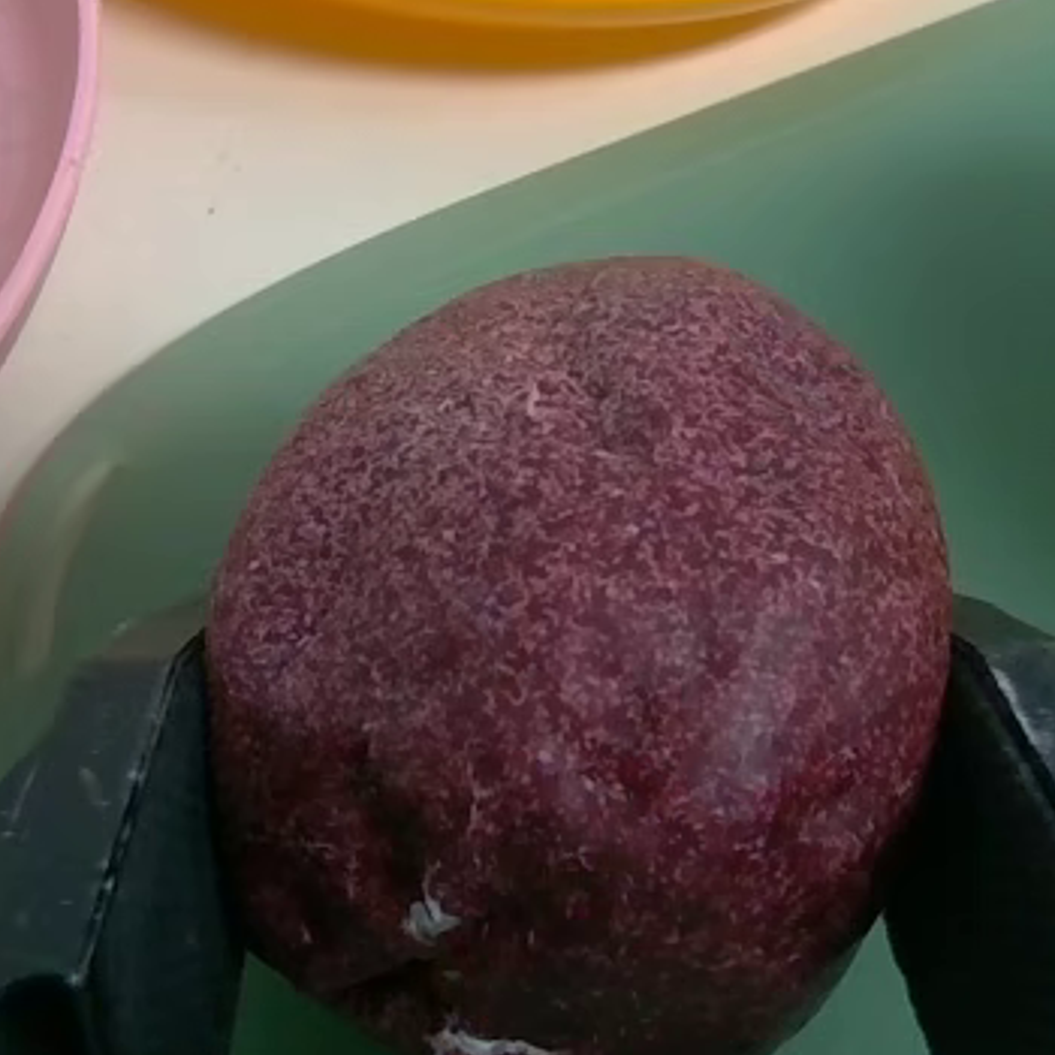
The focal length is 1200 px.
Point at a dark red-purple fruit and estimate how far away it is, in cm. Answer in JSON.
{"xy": [577, 637], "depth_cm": 6.9}
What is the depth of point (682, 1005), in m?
0.070
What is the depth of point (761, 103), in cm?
17.5
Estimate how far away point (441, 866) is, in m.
0.069
